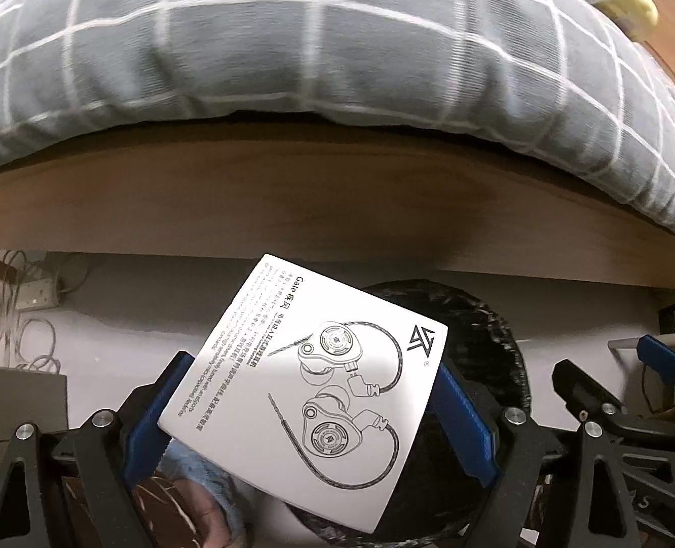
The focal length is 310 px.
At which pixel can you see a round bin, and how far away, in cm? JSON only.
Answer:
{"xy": [503, 347], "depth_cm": 29.5}

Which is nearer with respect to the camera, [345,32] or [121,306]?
[345,32]

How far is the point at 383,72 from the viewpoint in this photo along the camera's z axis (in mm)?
83

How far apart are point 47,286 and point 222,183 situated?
0.610 m

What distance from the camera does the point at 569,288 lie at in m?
0.631

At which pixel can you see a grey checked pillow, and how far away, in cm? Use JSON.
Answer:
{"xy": [286, 69], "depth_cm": 8.0}

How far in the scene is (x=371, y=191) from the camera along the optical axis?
0.183 m

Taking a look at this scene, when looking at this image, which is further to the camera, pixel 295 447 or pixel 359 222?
pixel 359 222

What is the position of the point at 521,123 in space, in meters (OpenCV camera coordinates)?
(0.073, -0.057, 0.095)

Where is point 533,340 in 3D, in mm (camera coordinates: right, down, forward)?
(436, 144, 578)

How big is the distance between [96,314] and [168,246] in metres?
0.396

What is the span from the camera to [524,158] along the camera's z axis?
0.151 m

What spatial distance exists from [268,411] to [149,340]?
20.54 inches

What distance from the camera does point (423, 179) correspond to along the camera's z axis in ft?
0.548

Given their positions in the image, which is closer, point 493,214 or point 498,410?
point 498,410

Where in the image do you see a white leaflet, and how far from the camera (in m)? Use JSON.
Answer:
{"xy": [311, 398], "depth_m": 0.083}

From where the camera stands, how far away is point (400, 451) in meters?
0.076

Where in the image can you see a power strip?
(37, 297)

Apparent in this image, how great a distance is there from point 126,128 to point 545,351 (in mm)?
777

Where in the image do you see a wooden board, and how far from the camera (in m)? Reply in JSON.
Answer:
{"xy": [311, 195], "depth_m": 0.187}

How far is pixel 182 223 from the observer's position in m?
0.220

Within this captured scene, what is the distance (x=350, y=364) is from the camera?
89mm
